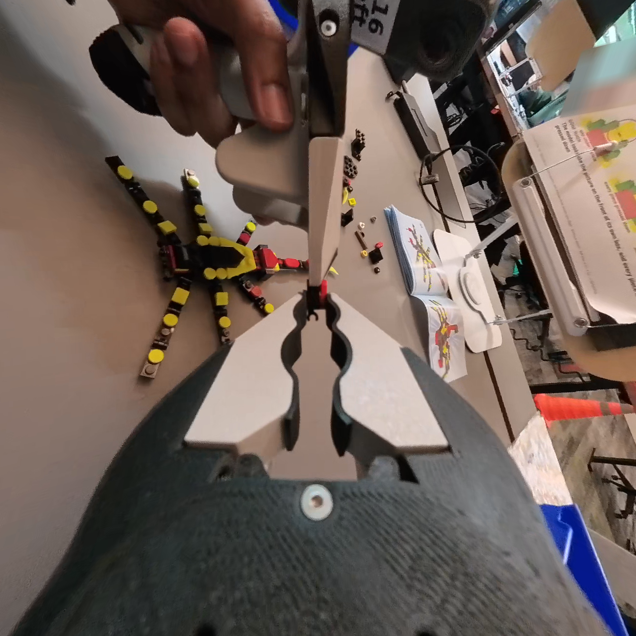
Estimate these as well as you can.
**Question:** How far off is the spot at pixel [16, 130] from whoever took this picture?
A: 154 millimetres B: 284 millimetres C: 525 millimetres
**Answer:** A

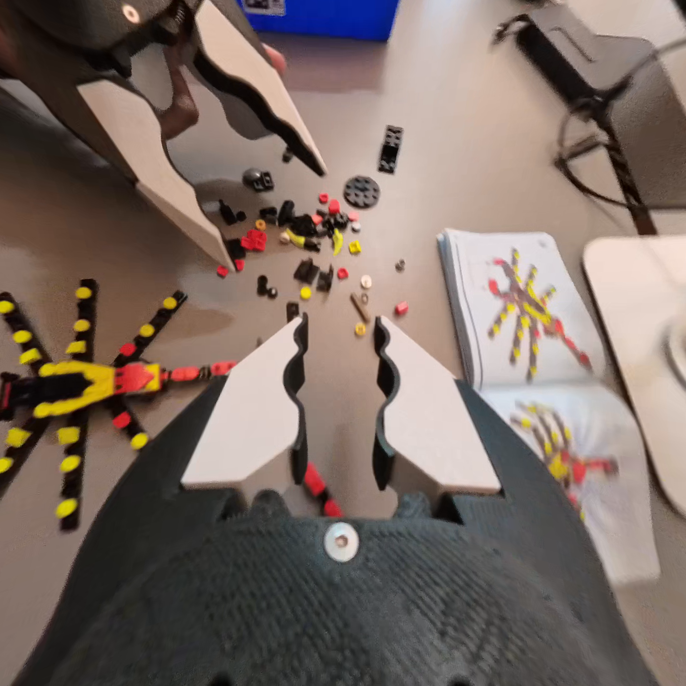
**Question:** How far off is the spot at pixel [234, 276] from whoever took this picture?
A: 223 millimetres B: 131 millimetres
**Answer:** A

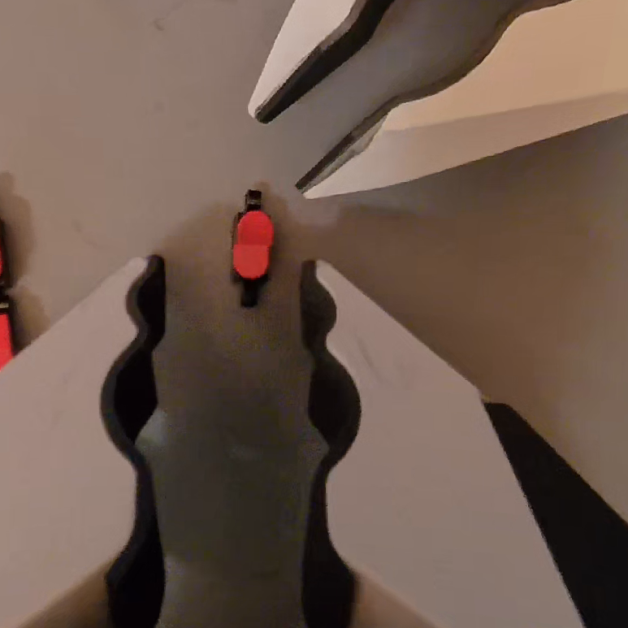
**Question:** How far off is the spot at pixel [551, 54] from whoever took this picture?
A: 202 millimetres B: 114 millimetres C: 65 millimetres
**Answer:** B

